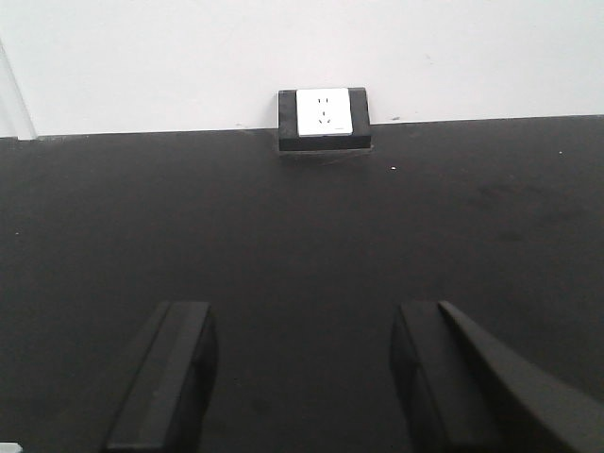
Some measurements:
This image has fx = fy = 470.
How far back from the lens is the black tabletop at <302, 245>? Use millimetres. Roughly 551 millimetres.
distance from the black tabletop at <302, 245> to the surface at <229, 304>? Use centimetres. Looks like 11.7 centimetres.
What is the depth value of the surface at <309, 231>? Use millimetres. It's about 574 millimetres away.
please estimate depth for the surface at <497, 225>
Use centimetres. About 57.1 centimetres.
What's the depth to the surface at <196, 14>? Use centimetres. Somewhere near 70.2 centimetres.
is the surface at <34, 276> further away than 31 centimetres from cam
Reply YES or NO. YES
